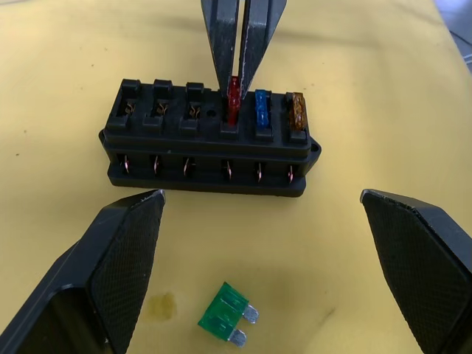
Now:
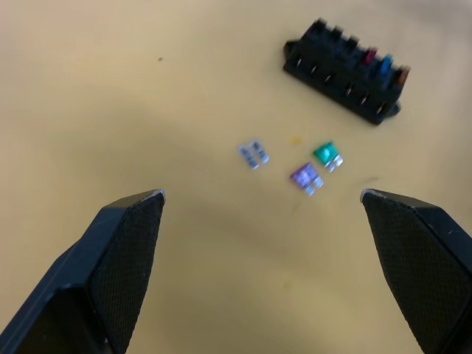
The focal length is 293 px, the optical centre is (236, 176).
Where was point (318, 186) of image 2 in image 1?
out of view
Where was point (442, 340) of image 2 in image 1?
on the gripper
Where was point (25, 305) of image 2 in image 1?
on the gripper
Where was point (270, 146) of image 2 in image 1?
hidden
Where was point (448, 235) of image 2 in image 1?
on the gripper
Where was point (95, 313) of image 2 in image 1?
on the gripper
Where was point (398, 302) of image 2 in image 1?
on the gripper
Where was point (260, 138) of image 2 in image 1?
hidden
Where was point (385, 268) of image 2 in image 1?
on the gripper
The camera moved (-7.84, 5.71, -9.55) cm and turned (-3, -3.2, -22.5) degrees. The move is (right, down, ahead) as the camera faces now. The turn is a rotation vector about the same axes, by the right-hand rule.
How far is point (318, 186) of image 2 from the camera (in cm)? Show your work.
Match in image 1: out of view, so can't triangulate
Depth ≈ 20.5 cm
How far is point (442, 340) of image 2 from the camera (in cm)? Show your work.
Match in image 1: it moves with the camera, so can't triangulate
Depth ≈ 6.3 cm
